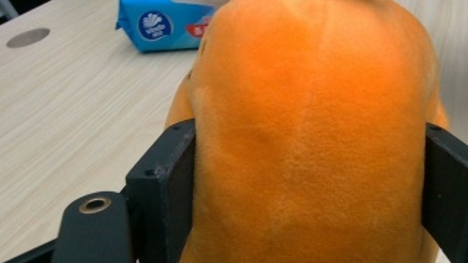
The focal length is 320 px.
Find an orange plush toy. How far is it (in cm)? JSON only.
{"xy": [309, 92], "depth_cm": 6.9}
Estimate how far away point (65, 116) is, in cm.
26.8
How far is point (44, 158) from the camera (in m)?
0.23
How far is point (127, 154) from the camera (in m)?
0.23
